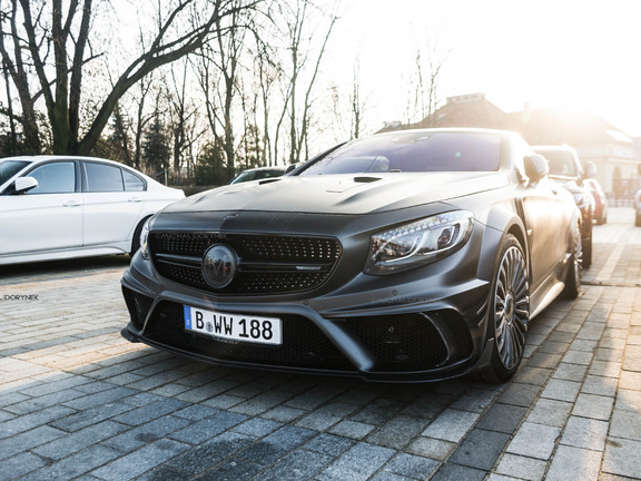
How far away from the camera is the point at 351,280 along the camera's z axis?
263 centimetres

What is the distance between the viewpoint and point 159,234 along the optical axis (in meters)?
3.22

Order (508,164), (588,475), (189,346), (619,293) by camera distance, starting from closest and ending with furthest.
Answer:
(588,475) < (189,346) < (508,164) < (619,293)

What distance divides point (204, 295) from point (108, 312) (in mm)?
2507

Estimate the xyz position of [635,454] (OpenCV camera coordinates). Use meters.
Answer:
(1.22, 0.83, 2.30)

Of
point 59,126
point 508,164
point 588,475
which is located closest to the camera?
point 588,475

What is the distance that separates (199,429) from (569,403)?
1732 millimetres

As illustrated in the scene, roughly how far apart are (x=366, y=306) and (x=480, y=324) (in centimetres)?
56

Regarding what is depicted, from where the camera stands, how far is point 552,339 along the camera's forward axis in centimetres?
413

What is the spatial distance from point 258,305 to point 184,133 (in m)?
35.6

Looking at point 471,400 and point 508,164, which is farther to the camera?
point 508,164

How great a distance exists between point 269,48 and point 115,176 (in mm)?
7760

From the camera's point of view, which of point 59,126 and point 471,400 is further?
point 59,126

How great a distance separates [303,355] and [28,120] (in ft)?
55.6

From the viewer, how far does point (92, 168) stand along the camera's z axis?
7829mm

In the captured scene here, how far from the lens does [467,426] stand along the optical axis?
2.57 m

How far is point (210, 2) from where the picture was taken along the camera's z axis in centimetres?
1549

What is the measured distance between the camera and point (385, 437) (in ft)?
8.11

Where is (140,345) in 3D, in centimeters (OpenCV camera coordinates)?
(-118, 69, 393)

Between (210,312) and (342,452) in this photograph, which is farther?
(210,312)

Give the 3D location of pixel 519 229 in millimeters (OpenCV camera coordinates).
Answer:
(1139, -61, 3416)

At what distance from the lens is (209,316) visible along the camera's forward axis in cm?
290

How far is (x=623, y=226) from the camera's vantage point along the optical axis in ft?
56.6
